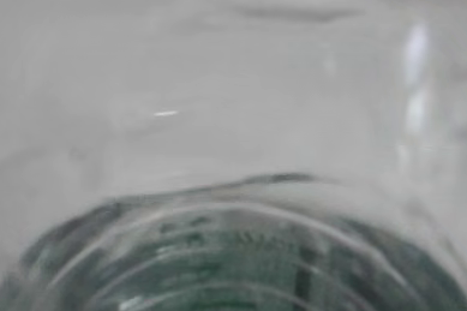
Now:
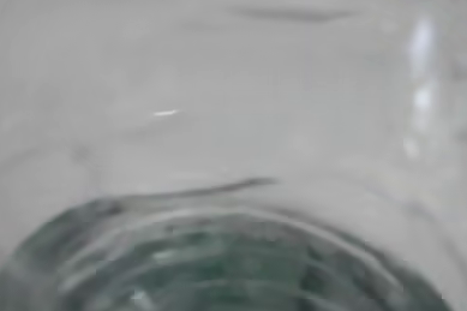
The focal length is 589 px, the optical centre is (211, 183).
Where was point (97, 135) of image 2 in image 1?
[130, 141]
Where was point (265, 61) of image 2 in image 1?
[296, 72]
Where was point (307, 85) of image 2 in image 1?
[338, 96]
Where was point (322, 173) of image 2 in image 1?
[353, 184]
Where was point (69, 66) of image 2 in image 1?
[102, 73]
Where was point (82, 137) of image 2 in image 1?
[115, 143]
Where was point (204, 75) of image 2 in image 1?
[235, 84]
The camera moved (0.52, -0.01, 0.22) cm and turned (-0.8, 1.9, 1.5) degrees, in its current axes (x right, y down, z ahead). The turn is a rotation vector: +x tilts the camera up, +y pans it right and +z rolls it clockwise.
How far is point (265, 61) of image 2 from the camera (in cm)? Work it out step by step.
Same point in image 1: (296, 72)
Lens distortion: small
Corrected for the turn = (296, 72) rotated by (0.8, -1.9, -1.5) degrees = (273, 62)
Parallax in x = 273 - 265 = 8 px, too small to triangulate
Depth: about 36.5 cm
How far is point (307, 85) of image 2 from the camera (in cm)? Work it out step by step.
Same point in image 1: (338, 96)
Lens distortion: small
Corrected for the turn = (338, 96) rotated by (0.8, -1.9, -1.5) degrees = (316, 85)
Parallax in x = 316 - 307 = 9 px, too small to triangulate
Depth: about 34.4 cm
